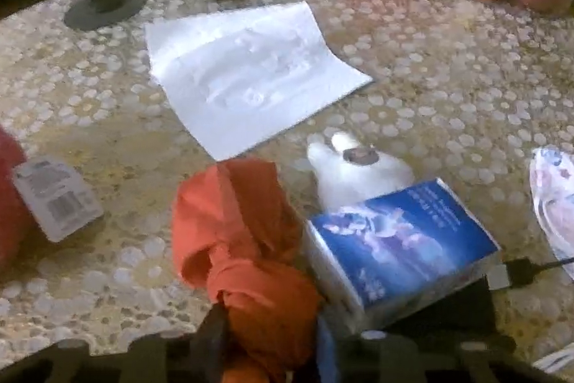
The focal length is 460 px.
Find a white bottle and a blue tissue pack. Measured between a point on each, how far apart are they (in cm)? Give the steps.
White bottle: pixel (353, 174), depth ≈ 22.8 cm
Blue tissue pack: pixel (391, 255), depth ≈ 17.9 cm
Gap across the image ≈ 3.6 cm
Depth gap = 22.8 - 17.9 = 4.9 cm
Total distance = √(gap across the image² + depth gap²) = √(3.6² + 4.9²) = 6.1 cm
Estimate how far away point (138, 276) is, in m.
0.22
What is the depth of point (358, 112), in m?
0.30
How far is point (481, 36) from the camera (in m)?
0.36
